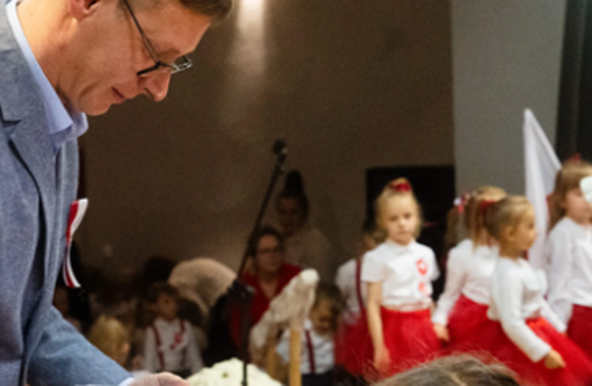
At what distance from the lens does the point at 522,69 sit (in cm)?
490

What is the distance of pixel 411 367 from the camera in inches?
50.9

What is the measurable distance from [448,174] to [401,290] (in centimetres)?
74

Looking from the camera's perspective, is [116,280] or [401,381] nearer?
[401,381]

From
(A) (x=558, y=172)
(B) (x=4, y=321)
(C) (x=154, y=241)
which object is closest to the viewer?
(B) (x=4, y=321)

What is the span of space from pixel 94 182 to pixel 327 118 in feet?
3.68

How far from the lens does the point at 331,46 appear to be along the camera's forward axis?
15.9 feet

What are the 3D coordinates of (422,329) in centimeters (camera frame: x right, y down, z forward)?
(46, 50, 405)

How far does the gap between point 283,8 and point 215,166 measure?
2.54 ft

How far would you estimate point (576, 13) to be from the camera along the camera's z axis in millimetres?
4670

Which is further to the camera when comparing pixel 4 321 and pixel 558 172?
pixel 558 172

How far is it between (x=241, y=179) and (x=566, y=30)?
1.52 m

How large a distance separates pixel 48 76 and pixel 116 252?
3.80 meters

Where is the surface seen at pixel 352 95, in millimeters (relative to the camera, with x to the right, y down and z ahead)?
(245, -429, 4840)

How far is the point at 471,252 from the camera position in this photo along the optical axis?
4.11 metres

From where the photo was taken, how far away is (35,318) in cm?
128

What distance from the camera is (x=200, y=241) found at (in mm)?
4953

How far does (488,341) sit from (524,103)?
4.50 ft

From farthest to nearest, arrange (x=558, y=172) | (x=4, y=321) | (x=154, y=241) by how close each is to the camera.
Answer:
(x=154, y=241) > (x=558, y=172) > (x=4, y=321)

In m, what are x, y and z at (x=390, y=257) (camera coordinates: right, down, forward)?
(0.35, 0.24, 4.13)

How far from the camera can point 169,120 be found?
5006 mm

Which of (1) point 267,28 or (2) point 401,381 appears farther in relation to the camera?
(1) point 267,28

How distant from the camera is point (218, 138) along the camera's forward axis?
16.3 ft
